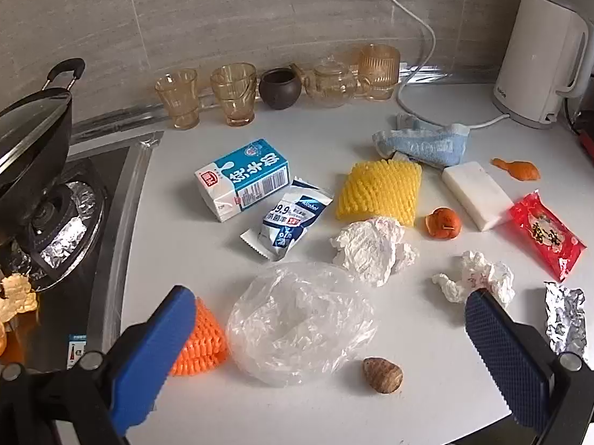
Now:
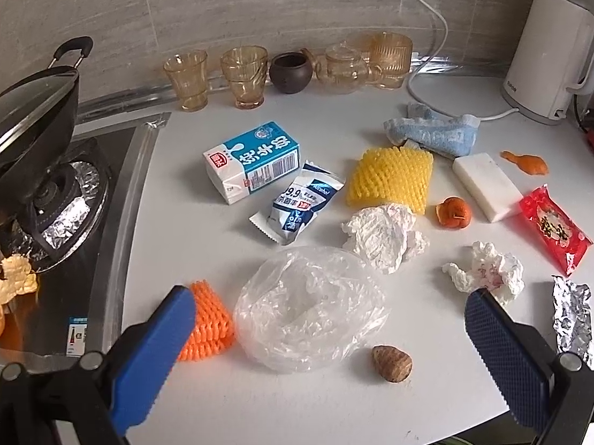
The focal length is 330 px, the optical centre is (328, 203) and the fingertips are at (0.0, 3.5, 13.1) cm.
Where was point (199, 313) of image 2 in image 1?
[195, 325]
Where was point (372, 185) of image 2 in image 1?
[361, 199]
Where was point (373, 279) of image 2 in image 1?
[361, 293]
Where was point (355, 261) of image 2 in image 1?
[343, 276]
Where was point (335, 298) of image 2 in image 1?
[325, 313]
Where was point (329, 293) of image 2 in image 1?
[318, 307]
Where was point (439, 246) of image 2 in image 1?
[429, 257]
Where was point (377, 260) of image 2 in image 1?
[366, 274]
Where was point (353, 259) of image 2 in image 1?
[342, 273]
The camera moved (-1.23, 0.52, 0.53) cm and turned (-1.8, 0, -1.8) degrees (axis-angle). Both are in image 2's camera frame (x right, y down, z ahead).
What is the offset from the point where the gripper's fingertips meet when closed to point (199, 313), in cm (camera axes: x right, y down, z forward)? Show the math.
Match in image 1: (195, 325)
Lens distortion: too large to triangulate
Depth ≈ 25.8 cm
Right of the camera ≈ -11.2 cm
Down from the camera ≈ 9.6 cm
From the fingertips = (right, down, depth) - fingertips = (-11.2, 9.6, 25.8) - (0.0, 3.5, 13.1) = (-11.2, 6.1, 12.7) cm
Would the fingertips close on that exact spot? no
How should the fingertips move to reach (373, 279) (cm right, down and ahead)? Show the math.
Match in image 1: (361, 293)
Lens distortion: small
Without the rotation = (361, 293) rotated by (1.8, 0, 1.8) degrees = (358, 283)
Disparity in x = 358 - 373 = -15 px
Pixels from centre = 358 - 328 = 30 px
Depth = (focal length · move right - pixels from centre · move ahead) / disparity = (330 · (-1.23) - 30 · 0.53) / (-15) = (-405.9 - 15.9) / (-15) = -421.8 / (-15) = 28.1 cm
Right of the camera ≈ 3.9 cm
Down from the camera ≈ 6.7 cm
From the fingertips = (right, down, depth) - fingertips = (3.9, 6.7, 28.1) - (0.0, 3.5, 13.1) = (3.9, 3.2, 15.0) cm
Would the fingertips close on that exact spot? no
